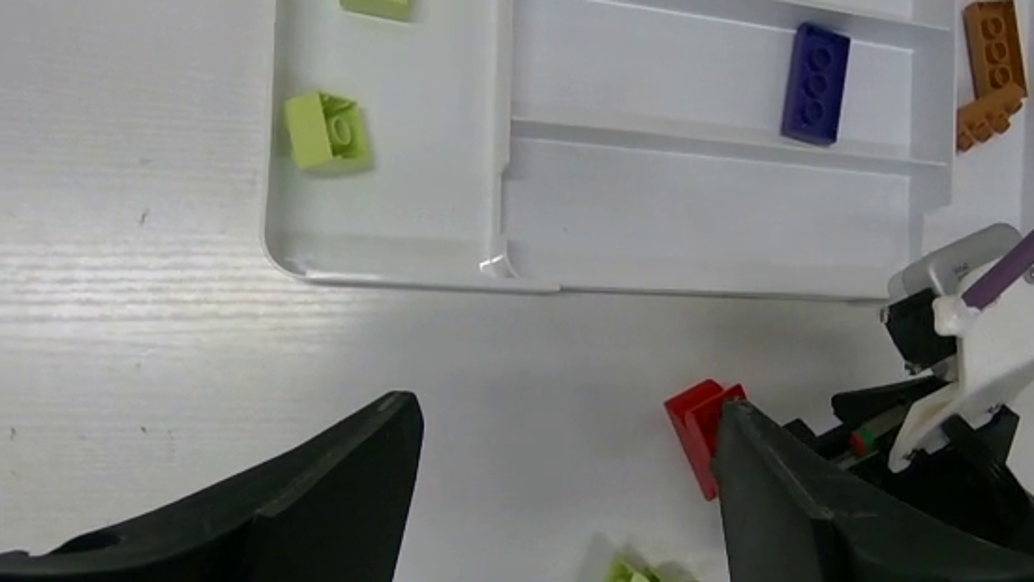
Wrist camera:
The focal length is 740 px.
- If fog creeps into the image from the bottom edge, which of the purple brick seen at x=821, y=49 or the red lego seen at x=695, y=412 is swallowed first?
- The red lego.
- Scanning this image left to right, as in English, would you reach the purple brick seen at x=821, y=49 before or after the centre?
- After.
